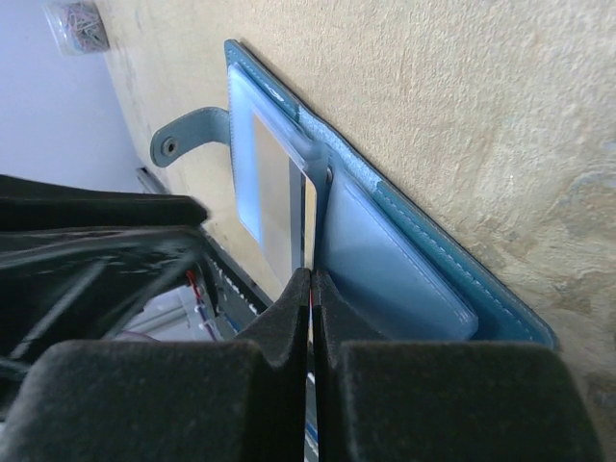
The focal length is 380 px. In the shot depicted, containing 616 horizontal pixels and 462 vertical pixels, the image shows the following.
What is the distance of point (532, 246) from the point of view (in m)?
0.077

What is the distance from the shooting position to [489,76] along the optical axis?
0.238ft

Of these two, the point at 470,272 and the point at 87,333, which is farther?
the point at 87,333

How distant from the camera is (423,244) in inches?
3.97

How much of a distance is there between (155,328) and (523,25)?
76.4 centimetres

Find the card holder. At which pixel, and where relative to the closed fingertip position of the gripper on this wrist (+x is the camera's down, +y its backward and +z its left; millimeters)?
(403, 269), offset (-7, 43, -26)

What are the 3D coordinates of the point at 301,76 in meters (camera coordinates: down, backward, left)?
(-0.055, -0.129, 0.004)

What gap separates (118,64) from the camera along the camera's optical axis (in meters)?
0.471

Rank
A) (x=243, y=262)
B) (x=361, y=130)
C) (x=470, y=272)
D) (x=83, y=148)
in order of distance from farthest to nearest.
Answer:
1. (x=83, y=148)
2. (x=243, y=262)
3. (x=361, y=130)
4. (x=470, y=272)

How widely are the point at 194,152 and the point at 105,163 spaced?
0.445 meters

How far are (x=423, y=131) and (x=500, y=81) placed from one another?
0.023 meters

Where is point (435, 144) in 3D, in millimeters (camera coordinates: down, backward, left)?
(-22, -90, -29)

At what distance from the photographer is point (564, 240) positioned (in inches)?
2.81

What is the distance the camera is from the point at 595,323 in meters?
0.072

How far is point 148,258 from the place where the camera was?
0.457 ft

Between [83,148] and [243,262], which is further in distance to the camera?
[83,148]

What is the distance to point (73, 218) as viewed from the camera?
0.476 ft

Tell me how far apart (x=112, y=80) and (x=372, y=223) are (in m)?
0.639
